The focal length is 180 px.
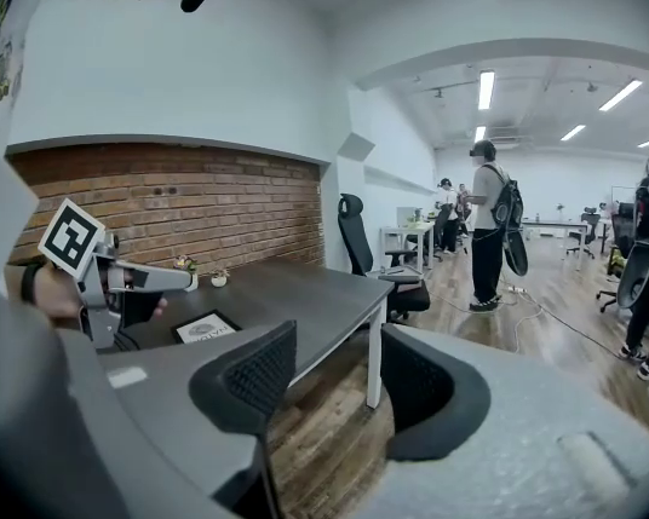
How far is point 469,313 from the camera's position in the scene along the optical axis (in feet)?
4.716

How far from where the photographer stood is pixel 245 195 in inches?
38.70

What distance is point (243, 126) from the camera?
2.478ft

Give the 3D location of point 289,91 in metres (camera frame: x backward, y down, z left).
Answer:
(-0.882, -1.059, 0.242)

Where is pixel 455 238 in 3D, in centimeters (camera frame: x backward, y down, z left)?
(-290.8, -32.8, -242.3)

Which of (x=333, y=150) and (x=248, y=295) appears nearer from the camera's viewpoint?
(x=248, y=295)

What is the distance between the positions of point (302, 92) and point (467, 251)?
144.49 inches

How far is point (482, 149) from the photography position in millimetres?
1126

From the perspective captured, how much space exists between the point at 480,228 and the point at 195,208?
6.809 ft

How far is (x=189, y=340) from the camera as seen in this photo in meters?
0.390

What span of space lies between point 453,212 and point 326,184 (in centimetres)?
269.6

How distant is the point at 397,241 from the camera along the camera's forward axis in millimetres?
2709

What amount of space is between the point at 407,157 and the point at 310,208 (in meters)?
2.234

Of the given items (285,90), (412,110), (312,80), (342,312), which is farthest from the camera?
(412,110)

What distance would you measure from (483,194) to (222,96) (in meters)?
1.954

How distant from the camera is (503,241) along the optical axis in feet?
3.820

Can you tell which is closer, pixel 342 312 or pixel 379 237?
pixel 342 312

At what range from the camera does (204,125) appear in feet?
2.027

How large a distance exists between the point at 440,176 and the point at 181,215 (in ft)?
16.731

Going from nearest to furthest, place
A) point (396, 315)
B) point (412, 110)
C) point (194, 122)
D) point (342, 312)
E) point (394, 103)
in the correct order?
point (342, 312) → point (194, 122) → point (396, 315) → point (394, 103) → point (412, 110)

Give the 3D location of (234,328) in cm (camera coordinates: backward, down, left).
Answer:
(-45.2, 18.3, 23.5)

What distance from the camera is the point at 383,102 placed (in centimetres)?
184.1

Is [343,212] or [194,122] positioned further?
[343,212]
